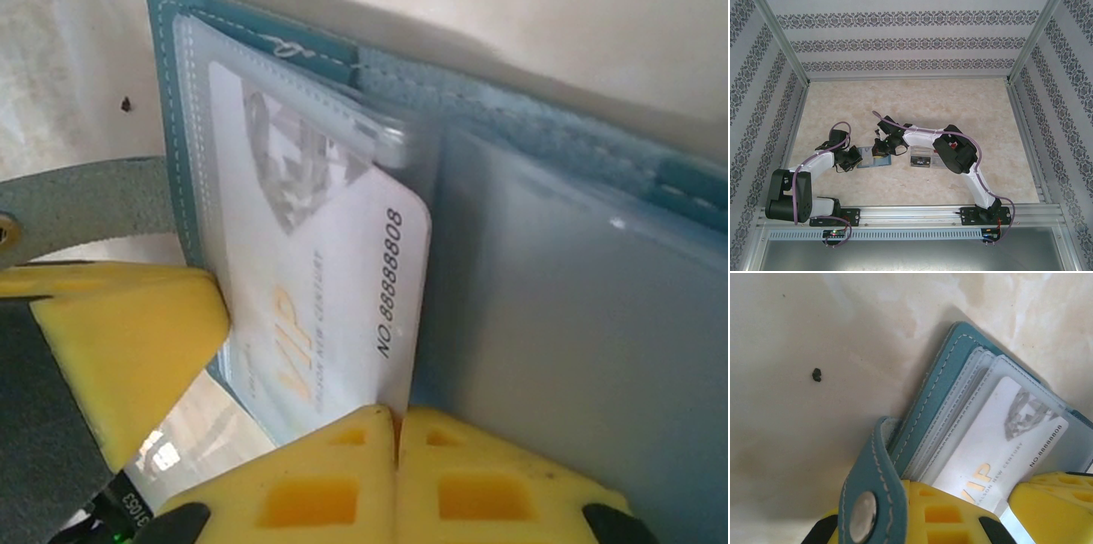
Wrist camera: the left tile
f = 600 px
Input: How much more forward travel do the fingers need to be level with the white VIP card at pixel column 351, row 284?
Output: about 0.6 cm
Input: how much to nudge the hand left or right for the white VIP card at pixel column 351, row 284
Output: left by 0.7 cm
